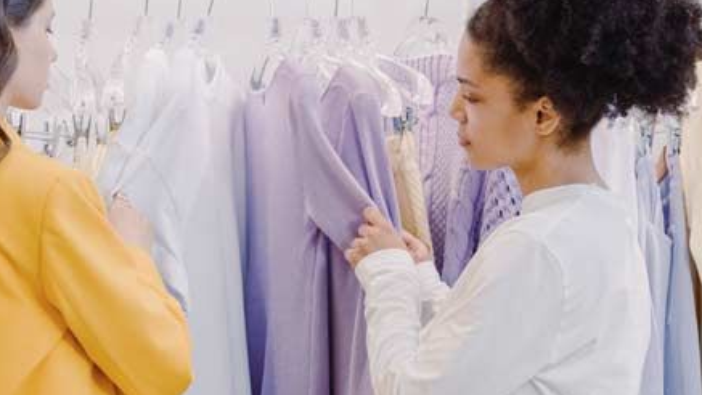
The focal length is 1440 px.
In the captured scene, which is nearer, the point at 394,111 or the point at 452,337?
the point at 452,337

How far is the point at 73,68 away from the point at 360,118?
0.70 metres

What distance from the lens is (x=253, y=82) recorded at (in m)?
2.50

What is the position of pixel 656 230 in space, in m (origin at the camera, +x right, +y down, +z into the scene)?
(0.48, 0.05, 2.28)

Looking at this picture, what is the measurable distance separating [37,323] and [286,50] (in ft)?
3.38

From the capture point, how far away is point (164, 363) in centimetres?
183

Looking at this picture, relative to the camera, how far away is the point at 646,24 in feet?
5.42

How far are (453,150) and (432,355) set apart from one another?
737 millimetres

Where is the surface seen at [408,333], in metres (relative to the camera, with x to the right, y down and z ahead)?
(0.07, 0.17, 1.75)

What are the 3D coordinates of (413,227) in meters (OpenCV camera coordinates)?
(0.10, 0.05, 2.27)

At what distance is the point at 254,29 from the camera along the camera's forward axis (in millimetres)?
2935

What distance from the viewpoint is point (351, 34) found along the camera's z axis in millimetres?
2552

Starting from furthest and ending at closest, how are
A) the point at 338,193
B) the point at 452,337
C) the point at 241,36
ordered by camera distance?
the point at 241,36
the point at 338,193
the point at 452,337

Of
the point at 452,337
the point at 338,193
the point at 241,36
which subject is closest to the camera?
the point at 452,337

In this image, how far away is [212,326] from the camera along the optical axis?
229cm

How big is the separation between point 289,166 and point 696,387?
0.74m

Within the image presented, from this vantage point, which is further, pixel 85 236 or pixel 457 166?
pixel 457 166

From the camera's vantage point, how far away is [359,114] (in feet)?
7.23

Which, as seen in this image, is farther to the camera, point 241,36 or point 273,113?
point 241,36

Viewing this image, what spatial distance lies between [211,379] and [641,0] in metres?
0.97

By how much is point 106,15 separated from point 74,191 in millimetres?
1216

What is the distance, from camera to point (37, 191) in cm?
178

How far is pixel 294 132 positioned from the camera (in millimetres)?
2263
